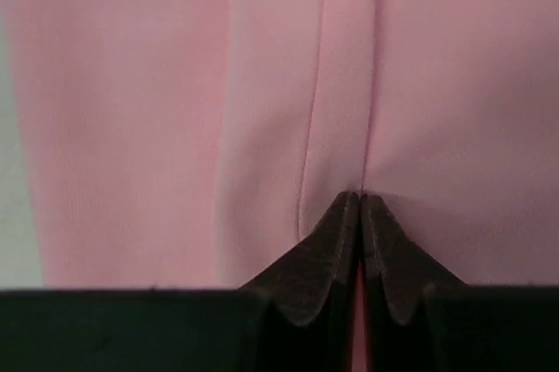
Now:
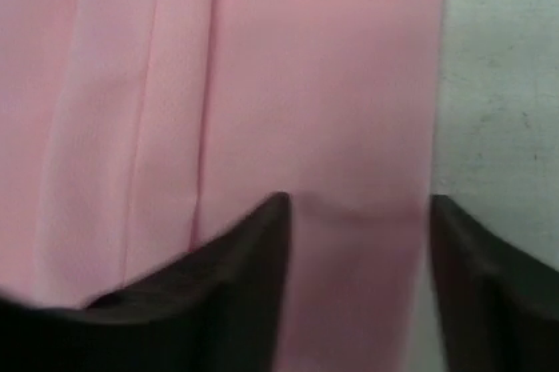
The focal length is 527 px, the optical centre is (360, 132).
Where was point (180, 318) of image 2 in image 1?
on the gripper
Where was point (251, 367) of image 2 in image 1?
on the gripper
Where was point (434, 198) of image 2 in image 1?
moved
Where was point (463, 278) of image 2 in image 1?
on the gripper
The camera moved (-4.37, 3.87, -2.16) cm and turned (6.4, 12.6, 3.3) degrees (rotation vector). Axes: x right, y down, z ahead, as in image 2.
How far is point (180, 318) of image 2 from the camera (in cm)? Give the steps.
In image 1: it moves with the camera, so can't triangulate
Depth by eye ≈ 6.6 cm
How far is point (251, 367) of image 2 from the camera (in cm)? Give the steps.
In image 1: it moves with the camera, so can't triangulate
Depth by eye ≈ 10.3 cm
